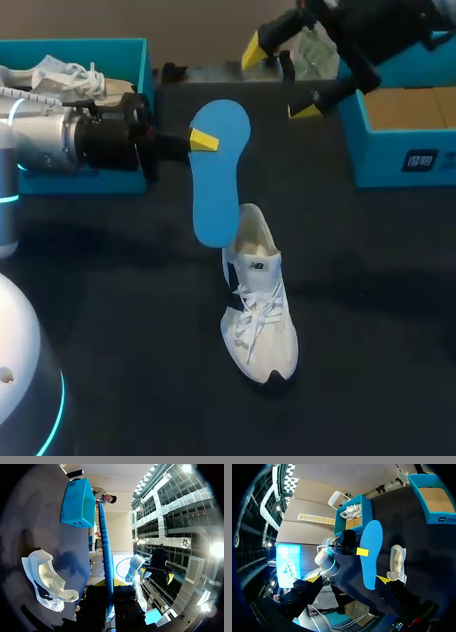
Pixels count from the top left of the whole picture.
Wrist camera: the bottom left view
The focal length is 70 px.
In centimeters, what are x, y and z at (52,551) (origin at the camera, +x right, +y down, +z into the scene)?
(-28.5, 0.8, 27.4)

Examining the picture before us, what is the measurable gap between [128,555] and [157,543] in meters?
4.103

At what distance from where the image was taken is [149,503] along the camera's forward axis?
16.047 feet

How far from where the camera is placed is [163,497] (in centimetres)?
328.1

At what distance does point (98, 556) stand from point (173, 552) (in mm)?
4903

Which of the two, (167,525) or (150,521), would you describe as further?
(150,521)

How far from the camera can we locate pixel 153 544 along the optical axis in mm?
5378

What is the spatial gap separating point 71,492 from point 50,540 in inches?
11.91

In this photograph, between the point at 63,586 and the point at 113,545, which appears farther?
the point at 113,545

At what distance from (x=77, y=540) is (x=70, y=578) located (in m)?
0.332

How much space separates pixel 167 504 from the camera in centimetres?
314.5

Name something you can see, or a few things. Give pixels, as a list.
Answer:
- insole (106, 558)
- shoe (45, 583)

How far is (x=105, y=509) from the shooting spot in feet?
7.818

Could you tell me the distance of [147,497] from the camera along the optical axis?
472.8cm

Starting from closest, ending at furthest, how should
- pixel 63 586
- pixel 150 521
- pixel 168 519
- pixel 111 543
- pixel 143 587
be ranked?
pixel 63 586
pixel 111 543
pixel 168 519
pixel 150 521
pixel 143 587

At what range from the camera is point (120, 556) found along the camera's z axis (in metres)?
2.185

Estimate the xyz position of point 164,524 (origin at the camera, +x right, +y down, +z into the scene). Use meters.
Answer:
(3.747, -1.807, 3.978)

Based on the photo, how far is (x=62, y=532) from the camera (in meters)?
0.365
